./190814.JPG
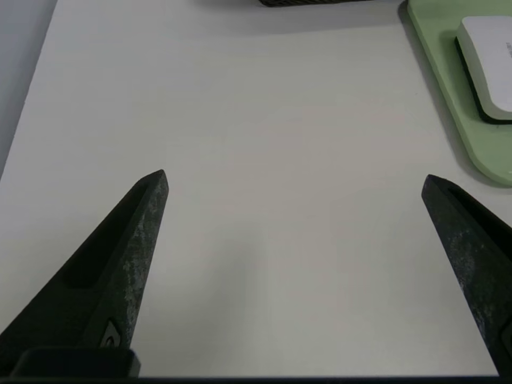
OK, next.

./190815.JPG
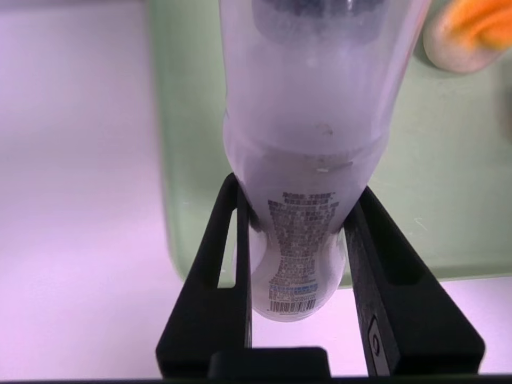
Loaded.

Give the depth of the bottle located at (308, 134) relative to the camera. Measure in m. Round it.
0.11 m
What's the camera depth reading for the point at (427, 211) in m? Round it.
0.26 m
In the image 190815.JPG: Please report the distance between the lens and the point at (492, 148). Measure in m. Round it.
0.25 m
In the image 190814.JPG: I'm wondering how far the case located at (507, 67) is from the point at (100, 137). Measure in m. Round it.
0.38 m
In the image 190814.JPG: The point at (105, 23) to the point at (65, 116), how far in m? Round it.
0.14 m
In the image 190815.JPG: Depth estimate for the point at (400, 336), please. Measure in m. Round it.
0.08 m
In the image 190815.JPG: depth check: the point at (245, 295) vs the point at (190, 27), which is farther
the point at (190, 27)
